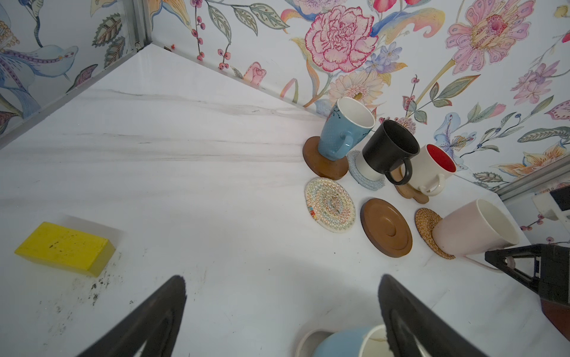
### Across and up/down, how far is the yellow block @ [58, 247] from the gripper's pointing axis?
Left: 21.0 centimetres; down: 5.4 centimetres

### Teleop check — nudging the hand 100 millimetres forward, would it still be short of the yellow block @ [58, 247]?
No

